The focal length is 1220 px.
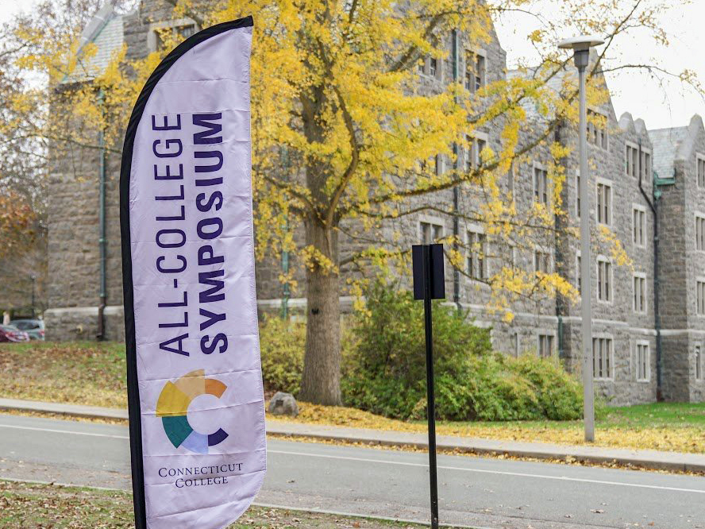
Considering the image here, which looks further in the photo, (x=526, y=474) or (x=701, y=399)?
(x=701, y=399)

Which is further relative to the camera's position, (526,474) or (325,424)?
(325,424)

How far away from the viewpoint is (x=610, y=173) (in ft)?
143

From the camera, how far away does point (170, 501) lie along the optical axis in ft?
20.7

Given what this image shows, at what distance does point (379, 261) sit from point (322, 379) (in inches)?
113

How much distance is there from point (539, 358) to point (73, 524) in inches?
818

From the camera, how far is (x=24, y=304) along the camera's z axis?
231ft

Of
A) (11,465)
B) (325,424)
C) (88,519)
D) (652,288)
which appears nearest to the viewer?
(88,519)

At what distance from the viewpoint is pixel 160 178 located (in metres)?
6.23

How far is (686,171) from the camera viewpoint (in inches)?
1878

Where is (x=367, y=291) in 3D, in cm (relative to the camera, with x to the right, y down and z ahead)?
(31, 54, 2512)

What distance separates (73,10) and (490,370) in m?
23.3

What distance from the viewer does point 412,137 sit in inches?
771

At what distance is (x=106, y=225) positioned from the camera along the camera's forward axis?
33786 mm

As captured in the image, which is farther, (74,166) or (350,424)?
(74,166)

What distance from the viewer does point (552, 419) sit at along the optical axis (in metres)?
27.3

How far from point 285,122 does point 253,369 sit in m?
15.1

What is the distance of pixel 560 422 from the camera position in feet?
82.2

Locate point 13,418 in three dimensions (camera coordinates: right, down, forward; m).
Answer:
(-5.28, 2.40, 18.71)

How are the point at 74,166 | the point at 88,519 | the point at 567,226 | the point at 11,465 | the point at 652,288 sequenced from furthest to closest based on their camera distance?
the point at 652,288, the point at 567,226, the point at 74,166, the point at 11,465, the point at 88,519

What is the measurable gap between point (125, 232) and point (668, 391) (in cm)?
4432

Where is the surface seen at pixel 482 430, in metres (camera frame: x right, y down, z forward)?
(2.17, 2.79, 20.86)

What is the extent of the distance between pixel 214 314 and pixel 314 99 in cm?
1600
